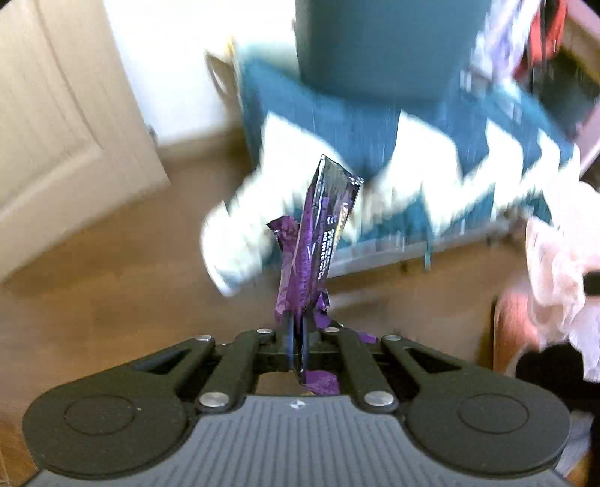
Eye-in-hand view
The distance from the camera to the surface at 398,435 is 0.05 meters.
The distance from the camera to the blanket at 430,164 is 0.29 meters.
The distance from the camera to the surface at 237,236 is 0.29 meters.
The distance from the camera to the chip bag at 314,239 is 0.15 meters.
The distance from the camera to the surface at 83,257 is 0.60 meters.
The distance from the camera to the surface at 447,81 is 0.28 meters.
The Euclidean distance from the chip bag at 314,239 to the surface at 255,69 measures 0.31 meters.
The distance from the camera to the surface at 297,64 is 0.33 meters.
